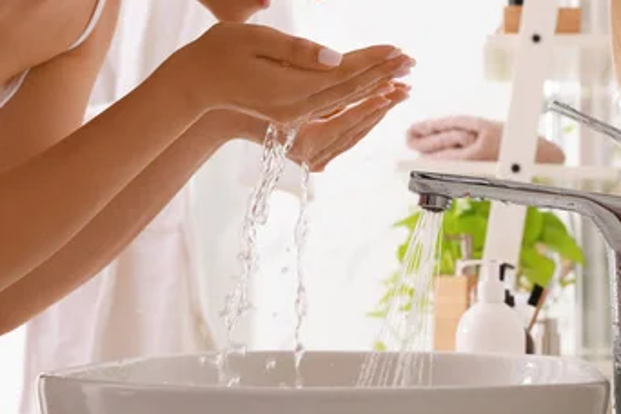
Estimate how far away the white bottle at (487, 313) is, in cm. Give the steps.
Edges: (490, 260), (490, 354)
True span: about 11.9 cm
Apparent span = 354 - 260 = 94 px
Focal length: about 1190 px
Distance from the camera = focal length * true span / apparent span = 1190 * 11.9 / 94 = 150.6 cm
